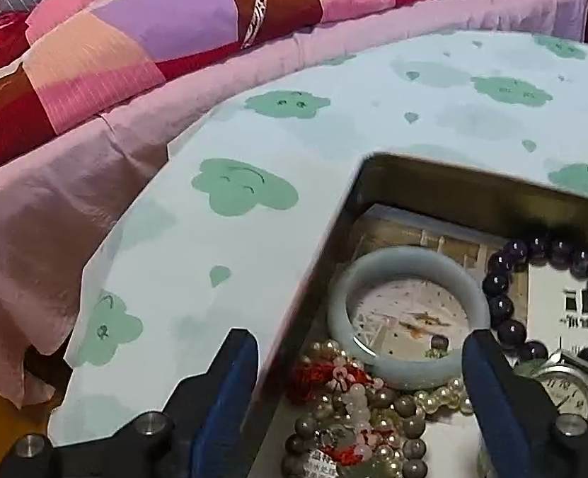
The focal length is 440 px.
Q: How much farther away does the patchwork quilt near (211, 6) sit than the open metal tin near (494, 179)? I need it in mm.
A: 503
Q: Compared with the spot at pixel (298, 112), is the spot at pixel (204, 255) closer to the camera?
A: yes
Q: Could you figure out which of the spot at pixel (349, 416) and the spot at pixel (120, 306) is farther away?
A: spot at pixel (120, 306)
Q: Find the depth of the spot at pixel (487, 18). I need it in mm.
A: 912
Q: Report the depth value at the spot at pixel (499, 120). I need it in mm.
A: 299
